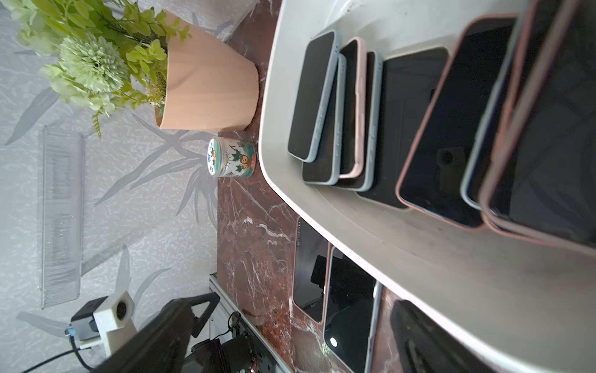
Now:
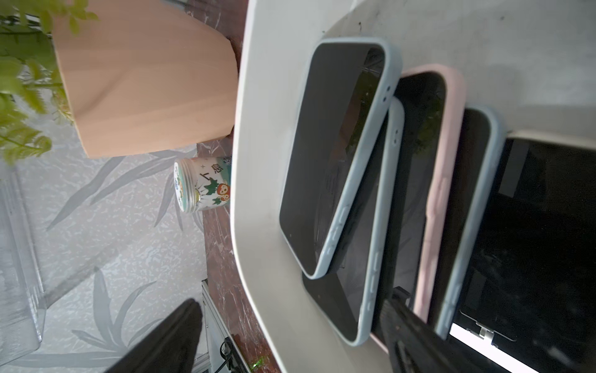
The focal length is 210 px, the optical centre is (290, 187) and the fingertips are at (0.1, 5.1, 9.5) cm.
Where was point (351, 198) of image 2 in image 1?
[326, 102]
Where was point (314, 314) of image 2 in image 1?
[310, 191]
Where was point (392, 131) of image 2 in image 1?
[341, 65]
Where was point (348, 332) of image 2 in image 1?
[327, 177]
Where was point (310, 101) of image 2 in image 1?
[305, 69]
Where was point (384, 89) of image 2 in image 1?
[335, 47]
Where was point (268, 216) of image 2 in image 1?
[282, 144]
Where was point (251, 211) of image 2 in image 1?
[272, 139]
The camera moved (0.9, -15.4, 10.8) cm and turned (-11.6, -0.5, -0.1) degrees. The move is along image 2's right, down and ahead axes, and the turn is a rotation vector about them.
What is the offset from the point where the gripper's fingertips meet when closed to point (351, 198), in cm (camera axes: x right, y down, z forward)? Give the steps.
Match in image 1: (326, 102)
Lens distortion: small, but non-square pixels can throw off triangulation
Depth by eye ≈ 12.7 cm
Right of the camera = (x − centre x) × depth ÷ focal length = (351 − 290) × 12.7 ÷ 210 = 3.7 cm
Down from the camera = (y − centre y) × depth ÷ focal length = (198 − 187) × 12.7 ÷ 210 = 0.7 cm
Offset = (right, down, depth) − fingertips = (3.7, 0.7, 12.7) − (0.1, 5.1, 9.5) = (3.6, -4.4, 3.2) cm
Between the fingers? no
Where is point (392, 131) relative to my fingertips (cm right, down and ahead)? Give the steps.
Match in image 1: (341, 65)
Lens distortion: small, but non-square pixels can throw off triangulation
Depth by eye ≈ 10.7 cm
Right of the camera ≈ 5.2 cm
Down from the camera ≈ -2.7 cm
Offset = (right, down, depth) − fingertips = (5.2, -2.7, 10.7) − (0.1, 5.1, 9.5) = (5.1, -7.8, 1.2) cm
Between the fingers? no
